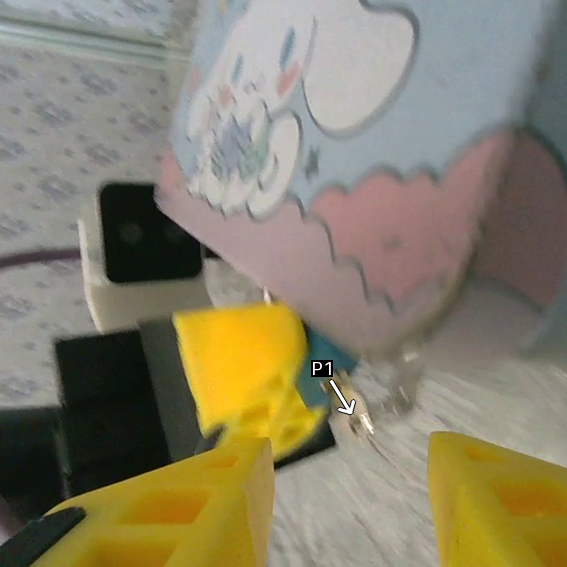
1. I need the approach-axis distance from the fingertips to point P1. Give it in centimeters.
2.8
